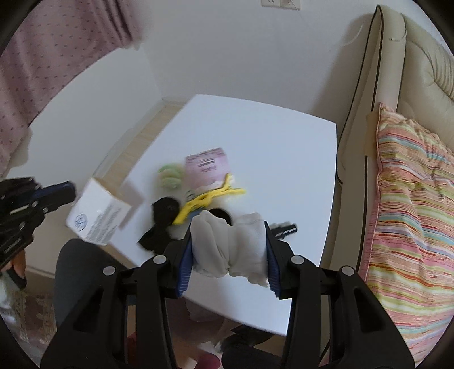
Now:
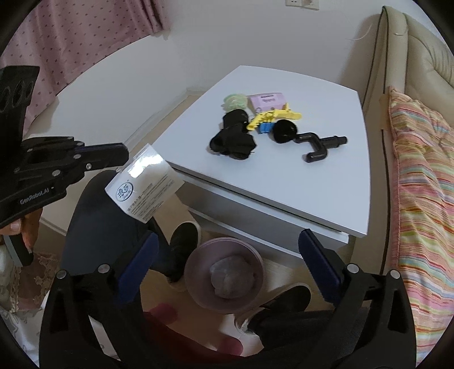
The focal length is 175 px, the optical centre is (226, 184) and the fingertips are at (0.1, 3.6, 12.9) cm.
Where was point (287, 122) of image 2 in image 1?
[220, 213]
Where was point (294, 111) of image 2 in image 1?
[235, 188]
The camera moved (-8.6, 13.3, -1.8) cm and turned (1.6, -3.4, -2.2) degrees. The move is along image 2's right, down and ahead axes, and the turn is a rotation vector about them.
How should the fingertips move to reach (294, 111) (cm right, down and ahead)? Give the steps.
Same point in image 1: (235, 188)
Lens distortion: too large to triangulate
Depth ≈ 28.2 cm
Right of the camera ≈ 12.3 cm
Down from the camera ≈ -13.3 cm
Offset = (right, down, depth) - fingertips = (12.3, -13.3, 28.2) - (0.1, 3.6, 12.9) = (12.2, -16.9, 15.3) cm
Would the fingertips close on that exact spot? no
